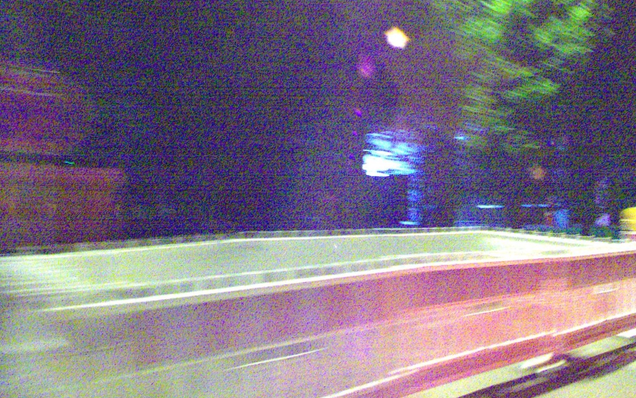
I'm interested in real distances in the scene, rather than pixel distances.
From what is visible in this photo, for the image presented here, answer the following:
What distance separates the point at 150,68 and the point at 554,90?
7.99m

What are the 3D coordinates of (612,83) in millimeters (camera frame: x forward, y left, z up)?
(12704, -7121, 2680)

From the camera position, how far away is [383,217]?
85.5 feet

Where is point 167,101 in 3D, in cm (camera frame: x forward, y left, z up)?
(859, 238, 148)

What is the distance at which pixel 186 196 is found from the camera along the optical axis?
8.71m

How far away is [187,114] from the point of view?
25.0 feet

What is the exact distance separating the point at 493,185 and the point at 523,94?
92.4 inches

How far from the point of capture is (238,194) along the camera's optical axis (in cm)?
917

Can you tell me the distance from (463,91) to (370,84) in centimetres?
327

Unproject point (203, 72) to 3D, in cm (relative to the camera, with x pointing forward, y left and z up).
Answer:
(718, 152, 162)

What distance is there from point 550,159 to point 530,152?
3268mm

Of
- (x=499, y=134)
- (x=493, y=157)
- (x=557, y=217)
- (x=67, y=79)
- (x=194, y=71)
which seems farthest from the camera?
(x=557, y=217)

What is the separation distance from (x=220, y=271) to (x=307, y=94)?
3.18 meters

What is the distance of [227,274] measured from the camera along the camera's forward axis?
206 inches

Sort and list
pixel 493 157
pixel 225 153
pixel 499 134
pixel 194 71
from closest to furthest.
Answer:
1. pixel 194 71
2. pixel 225 153
3. pixel 499 134
4. pixel 493 157

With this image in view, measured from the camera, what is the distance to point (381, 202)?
25808 mm

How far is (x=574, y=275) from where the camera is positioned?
5074 mm

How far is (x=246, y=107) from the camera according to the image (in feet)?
24.6

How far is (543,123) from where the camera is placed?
11258mm

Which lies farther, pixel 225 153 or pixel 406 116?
pixel 406 116

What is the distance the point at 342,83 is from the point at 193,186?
294 centimetres

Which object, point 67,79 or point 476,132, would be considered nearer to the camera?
point 476,132

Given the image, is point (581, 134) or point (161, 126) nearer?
point (161, 126)
